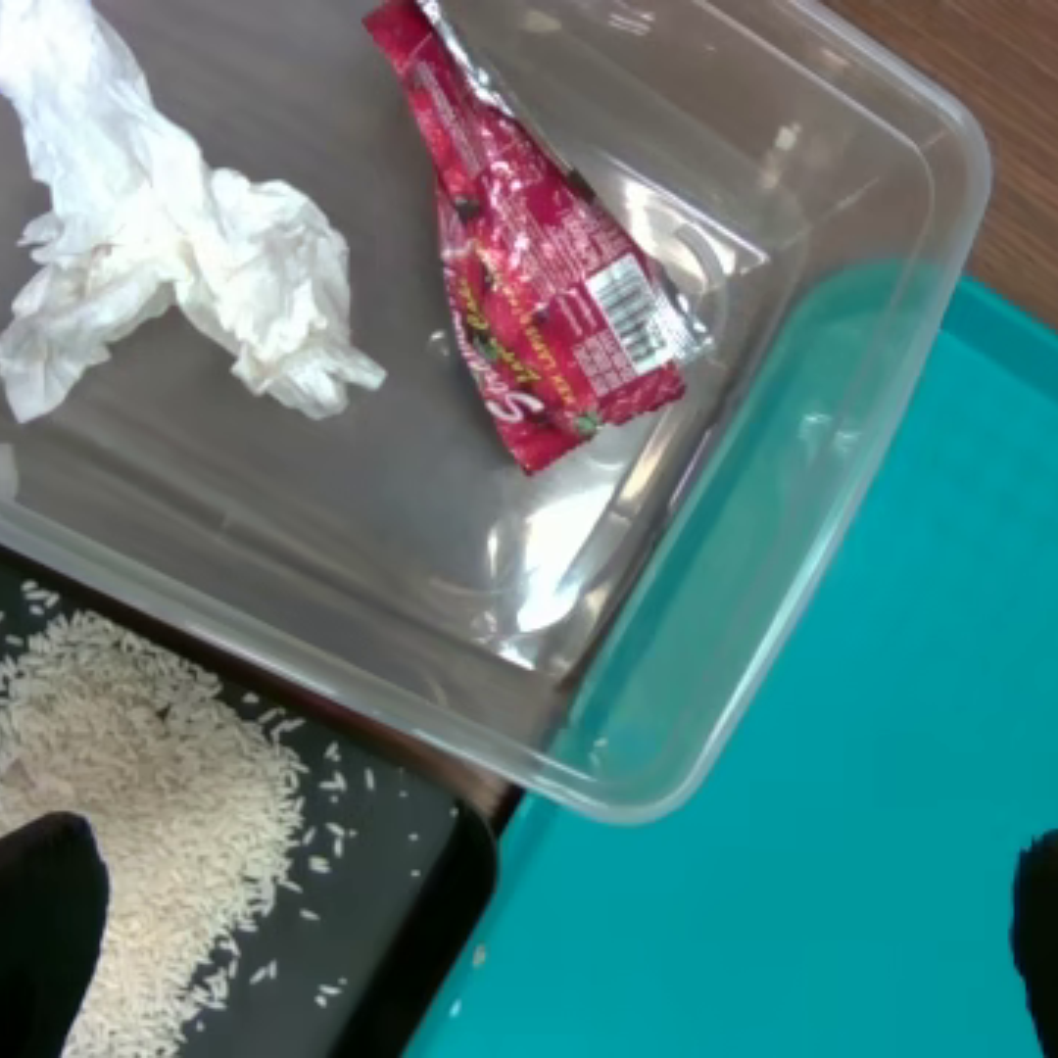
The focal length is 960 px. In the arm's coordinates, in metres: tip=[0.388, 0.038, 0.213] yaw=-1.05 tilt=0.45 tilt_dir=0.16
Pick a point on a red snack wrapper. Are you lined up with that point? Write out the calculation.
Red snack wrapper: at (577, 336)
Going straight down, the gripper lands at: (444, 609)
Error right in the image ≈ 0.037 m
Error up in the image ≈ 0.085 m
Image right, in the arm's axes = (cos(yaw), sin(yaw)) = (cos(-1.05), sin(-1.05)) = (0.498, -0.867)
Image up, in the arm's axes = (-sin(yaw), cos(yaw)) = (0.867, 0.498)
Move = error right × image right + error up × image up = 0.037 × (0.498, -0.867) + 0.085 × (0.867, 0.498) = (0.092, 0.010) m
Target = tip + move = (0.388, 0.038) + (0.092, 0.010) = (0.480, 0.048) m
Distance to move = √(0.092² + 0.010²) = 0.093 m
Lined up (within 0.02 m)? 0.093 ≥ 0.02, so no
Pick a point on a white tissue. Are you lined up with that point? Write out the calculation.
White tissue: at (160, 233)
Going straight down, the gripper lands at: (444, 609)
Error right in the image ≈ -0.075 m
Error up in the image ≈ 0.103 m
Image right, in the arm's axes = (cos(yaw), sin(yaw)) = (cos(-1.05), sin(-1.05)) = (0.498, -0.867)
Image up, in the arm's axes = (-sin(yaw), cos(yaw)) = (0.867, 0.498)
Move = error right × image right + error up × image up = -0.075 × (0.498, -0.867) + 0.103 × (0.867, 0.498) = (0.052, 0.116) m
Target = tip + move = (0.388, 0.038) + (0.052, 0.116) = (0.440, 0.154) m
Distance to move = √(0.052² + 0.116²) = 0.127 m
Lined up (within 0.02 m)? 0.127 ≥ 0.02, so no
